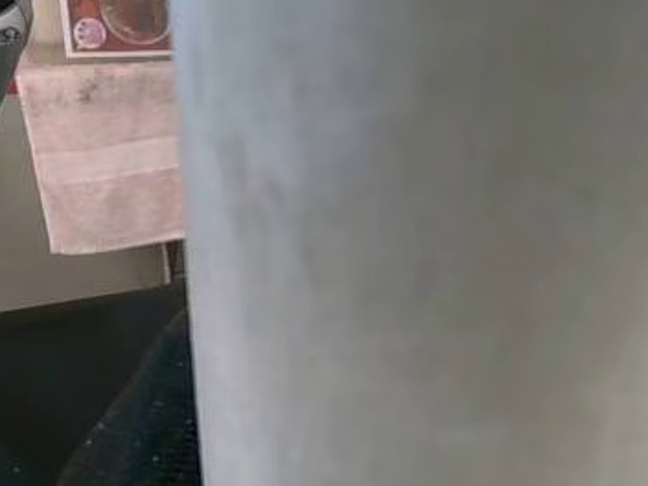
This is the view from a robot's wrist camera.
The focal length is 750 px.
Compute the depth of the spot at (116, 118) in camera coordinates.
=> roughly 74.9 centimetres
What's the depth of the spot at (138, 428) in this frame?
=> roughly 6.4 centimetres
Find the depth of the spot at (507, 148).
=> roughly 4.3 centimetres
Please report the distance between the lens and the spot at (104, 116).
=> roughly 74.4 centimetres
